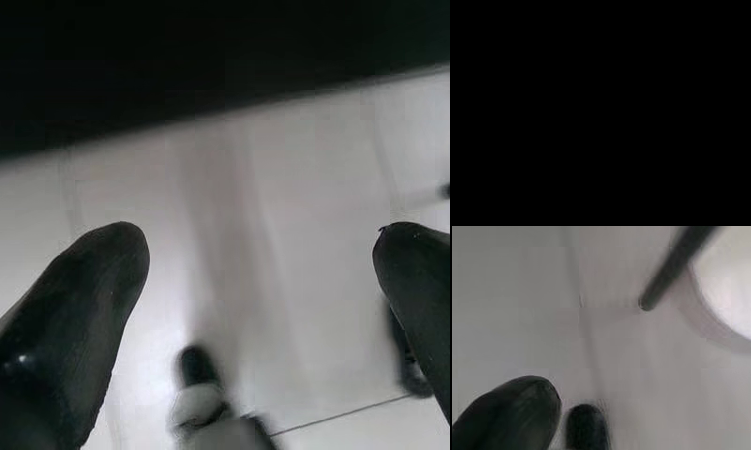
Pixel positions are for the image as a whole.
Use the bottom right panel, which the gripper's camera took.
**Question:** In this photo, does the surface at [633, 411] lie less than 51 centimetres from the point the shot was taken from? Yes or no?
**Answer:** no

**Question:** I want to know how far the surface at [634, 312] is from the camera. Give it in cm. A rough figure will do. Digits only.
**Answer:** 68

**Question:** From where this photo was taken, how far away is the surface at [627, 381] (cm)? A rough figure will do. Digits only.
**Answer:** 66

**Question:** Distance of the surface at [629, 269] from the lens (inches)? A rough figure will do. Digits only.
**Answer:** 27

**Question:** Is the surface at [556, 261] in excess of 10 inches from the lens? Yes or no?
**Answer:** yes

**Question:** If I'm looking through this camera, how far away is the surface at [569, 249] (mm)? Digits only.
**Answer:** 694

